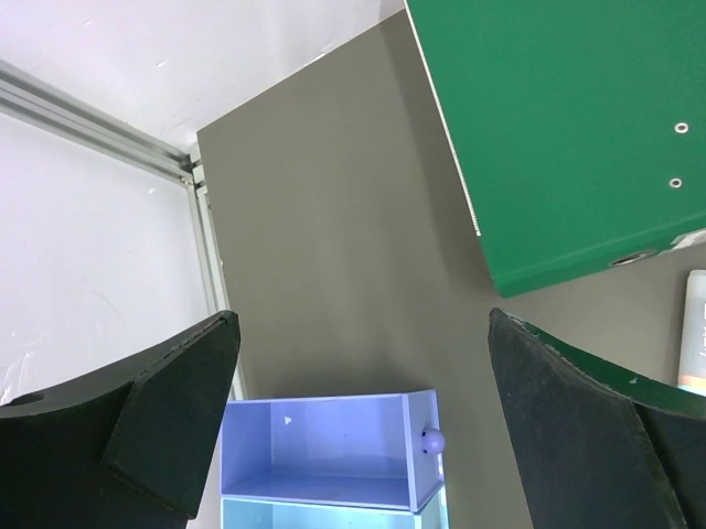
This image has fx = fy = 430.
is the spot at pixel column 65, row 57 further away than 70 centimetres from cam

No.

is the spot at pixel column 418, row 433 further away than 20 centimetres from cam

Yes.

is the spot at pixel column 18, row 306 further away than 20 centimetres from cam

Yes.

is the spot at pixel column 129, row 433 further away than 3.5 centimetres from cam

Yes.

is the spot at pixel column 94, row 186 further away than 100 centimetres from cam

No.

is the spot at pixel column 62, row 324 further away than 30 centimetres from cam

Yes.

